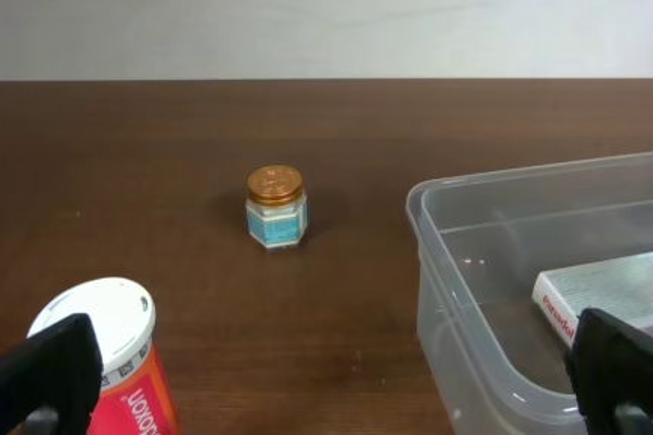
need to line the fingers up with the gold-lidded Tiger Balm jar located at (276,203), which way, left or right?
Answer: Left.
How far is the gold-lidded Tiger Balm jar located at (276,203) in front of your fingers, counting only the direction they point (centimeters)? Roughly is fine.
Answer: 22 centimeters.
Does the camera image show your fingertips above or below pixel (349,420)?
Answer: Above.
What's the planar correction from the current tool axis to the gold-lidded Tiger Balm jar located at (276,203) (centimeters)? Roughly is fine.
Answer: Left by 4 centimeters, down by 10 centimeters.
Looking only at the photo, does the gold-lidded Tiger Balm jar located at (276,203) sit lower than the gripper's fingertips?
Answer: No.
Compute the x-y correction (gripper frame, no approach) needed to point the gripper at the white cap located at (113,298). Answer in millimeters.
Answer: Left by 75 millimeters, down by 40 millimeters.
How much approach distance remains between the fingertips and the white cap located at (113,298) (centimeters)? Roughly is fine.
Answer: 6 centimeters.
